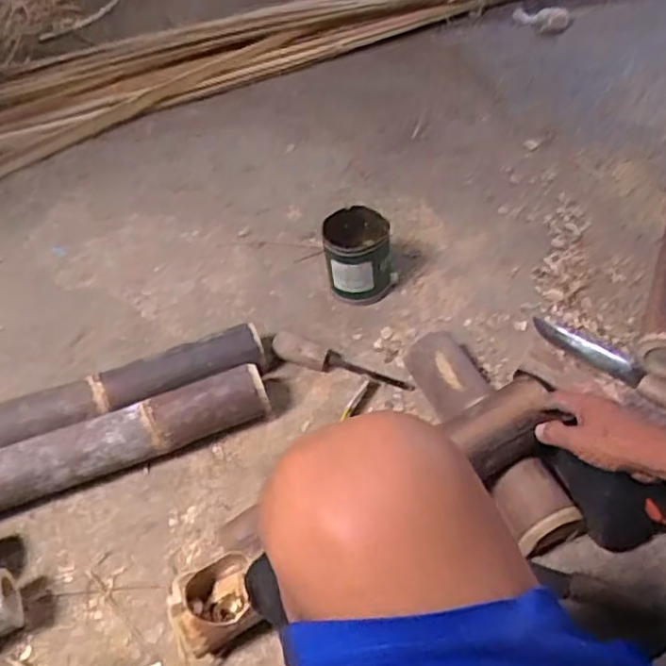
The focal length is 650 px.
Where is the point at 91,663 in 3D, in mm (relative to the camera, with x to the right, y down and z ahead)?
(-263, 361, 706)

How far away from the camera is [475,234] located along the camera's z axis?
111.2cm

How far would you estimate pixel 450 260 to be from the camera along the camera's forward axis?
3.527ft

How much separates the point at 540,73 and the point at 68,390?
115.0 centimetres

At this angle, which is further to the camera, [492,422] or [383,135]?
[383,135]

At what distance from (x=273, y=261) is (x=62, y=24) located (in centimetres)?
98.5

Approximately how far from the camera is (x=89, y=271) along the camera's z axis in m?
1.078

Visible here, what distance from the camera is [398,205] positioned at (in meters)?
1.151

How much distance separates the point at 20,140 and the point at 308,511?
122.8 cm

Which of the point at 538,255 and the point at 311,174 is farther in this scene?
the point at 311,174

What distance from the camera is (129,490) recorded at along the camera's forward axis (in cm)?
82.7

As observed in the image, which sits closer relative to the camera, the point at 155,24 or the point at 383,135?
the point at 383,135

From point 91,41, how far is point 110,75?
6.56 inches

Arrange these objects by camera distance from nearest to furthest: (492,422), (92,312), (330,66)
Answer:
(492,422)
(92,312)
(330,66)

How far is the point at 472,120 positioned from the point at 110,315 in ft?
2.655

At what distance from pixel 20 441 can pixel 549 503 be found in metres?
0.644

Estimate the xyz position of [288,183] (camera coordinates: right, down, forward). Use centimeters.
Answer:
(-8.4, -28.1, 121.8)

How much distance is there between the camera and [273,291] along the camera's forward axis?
1.044 meters

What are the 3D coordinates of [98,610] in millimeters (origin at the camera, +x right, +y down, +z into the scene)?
(-268, 318, 741)

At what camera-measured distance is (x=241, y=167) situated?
1.265 meters

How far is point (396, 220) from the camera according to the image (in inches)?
44.30

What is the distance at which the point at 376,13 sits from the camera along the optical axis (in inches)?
57.69

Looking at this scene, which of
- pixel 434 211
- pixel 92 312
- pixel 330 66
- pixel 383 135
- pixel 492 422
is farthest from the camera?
pixel 330 66
